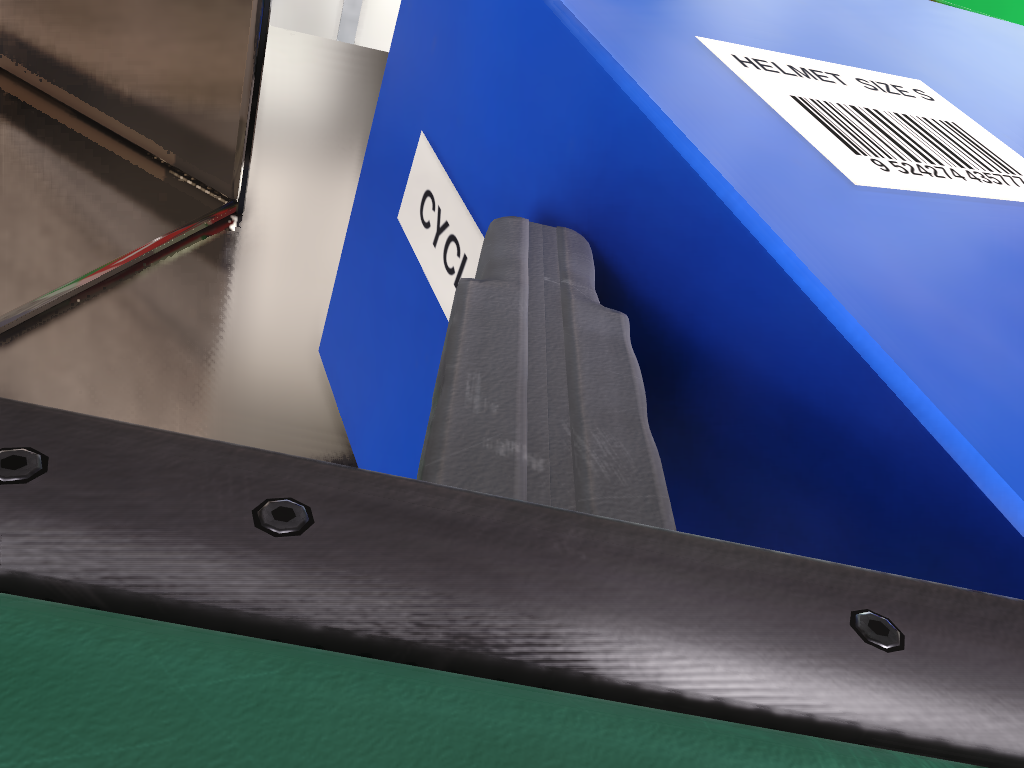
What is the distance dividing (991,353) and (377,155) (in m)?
0.201

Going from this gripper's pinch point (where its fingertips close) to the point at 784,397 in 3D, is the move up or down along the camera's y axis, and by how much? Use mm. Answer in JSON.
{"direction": "down", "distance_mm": 25}

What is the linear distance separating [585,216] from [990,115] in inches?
5.24

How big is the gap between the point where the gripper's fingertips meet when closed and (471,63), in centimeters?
6.9

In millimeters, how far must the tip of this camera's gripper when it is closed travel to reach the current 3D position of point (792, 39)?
104

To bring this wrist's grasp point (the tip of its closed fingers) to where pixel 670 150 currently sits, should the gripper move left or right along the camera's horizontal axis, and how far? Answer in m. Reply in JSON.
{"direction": "right", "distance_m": 0.024}

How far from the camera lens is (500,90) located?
0.676 ft

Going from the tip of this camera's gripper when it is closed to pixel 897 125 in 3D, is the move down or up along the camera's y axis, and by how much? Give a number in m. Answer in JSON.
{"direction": "up", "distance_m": 0.036}

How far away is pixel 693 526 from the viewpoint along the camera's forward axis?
0.498ft

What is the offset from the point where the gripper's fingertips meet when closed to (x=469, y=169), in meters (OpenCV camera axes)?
(-0.014, -0.032, 0.038)

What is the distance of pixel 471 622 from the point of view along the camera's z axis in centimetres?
6.4

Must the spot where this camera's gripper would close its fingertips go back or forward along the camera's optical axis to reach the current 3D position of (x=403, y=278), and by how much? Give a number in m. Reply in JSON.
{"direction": "forward", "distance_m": 0.080}

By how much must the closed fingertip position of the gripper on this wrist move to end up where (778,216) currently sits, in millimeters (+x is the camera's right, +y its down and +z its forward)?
(40, -4, -45)

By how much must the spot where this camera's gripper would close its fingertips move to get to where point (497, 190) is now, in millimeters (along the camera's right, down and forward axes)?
(-7, -24, 25)

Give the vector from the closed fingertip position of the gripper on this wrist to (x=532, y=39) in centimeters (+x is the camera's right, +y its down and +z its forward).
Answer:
(0.1, -5.3, 0.8)

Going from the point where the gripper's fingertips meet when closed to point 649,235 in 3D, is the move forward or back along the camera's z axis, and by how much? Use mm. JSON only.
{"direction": "back", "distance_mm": 25}

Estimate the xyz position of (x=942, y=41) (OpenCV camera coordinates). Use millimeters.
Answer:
(142, -113, 285)

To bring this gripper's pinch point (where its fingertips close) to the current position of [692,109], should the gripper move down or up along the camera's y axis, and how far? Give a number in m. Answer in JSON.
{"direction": "up", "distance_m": 0.028}

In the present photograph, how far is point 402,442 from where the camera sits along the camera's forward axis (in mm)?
271
